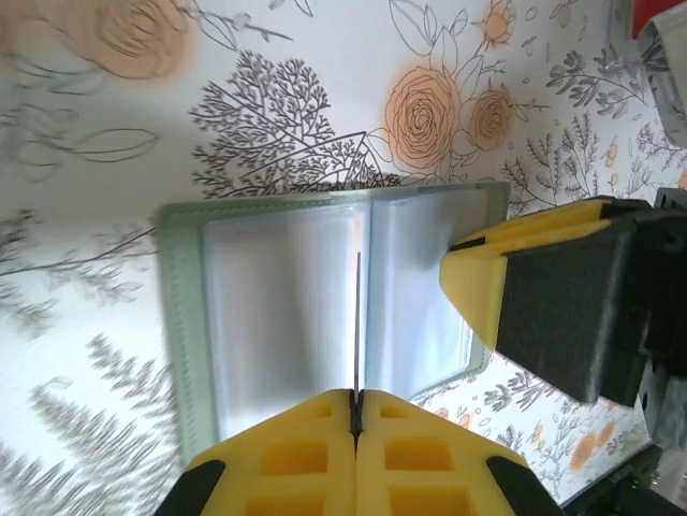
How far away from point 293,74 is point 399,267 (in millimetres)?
83

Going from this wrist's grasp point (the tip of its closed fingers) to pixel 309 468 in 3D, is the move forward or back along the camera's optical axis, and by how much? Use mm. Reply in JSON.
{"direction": "back", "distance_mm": 22}

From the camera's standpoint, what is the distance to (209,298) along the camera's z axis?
13.8 cm

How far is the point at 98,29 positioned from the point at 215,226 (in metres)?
0.058

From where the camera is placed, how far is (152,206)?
0.396 feet

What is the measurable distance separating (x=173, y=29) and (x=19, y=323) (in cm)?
8.9

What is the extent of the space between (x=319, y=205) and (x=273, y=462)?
0.093 metres

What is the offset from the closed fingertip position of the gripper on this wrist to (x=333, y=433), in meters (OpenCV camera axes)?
(-0.004, -0.005, -0.023)

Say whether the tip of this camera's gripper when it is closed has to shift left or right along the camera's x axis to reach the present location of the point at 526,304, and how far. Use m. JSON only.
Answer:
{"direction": "right", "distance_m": 0.059}

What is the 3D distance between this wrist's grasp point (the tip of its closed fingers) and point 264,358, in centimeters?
7.2

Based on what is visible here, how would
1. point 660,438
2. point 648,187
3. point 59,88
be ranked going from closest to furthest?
1. point 59,88
2. point 660,438
3. point 648,187

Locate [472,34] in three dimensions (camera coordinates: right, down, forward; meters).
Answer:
(0.051, -0.091, 0.169)

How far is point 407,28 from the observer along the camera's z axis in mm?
151

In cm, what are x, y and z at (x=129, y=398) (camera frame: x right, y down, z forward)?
(-7.0, 4.5, 13.3)

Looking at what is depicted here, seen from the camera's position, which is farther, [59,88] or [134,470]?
[134,470]

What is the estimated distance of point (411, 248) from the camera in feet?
0.566

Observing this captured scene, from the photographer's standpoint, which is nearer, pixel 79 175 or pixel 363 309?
pixel 79 175

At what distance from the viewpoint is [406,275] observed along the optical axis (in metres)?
0.174

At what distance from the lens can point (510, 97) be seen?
7.56 inches

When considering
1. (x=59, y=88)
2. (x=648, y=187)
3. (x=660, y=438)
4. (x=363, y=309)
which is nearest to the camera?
(x=59, y=88)

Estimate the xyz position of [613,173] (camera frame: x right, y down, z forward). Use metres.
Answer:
(0.170, -0.054, 0.265)

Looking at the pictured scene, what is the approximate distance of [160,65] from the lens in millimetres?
112

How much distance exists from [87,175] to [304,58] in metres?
0.073

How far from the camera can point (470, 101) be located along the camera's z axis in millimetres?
179

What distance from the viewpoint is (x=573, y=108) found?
0.727ft

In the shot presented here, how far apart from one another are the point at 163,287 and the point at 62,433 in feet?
0.172
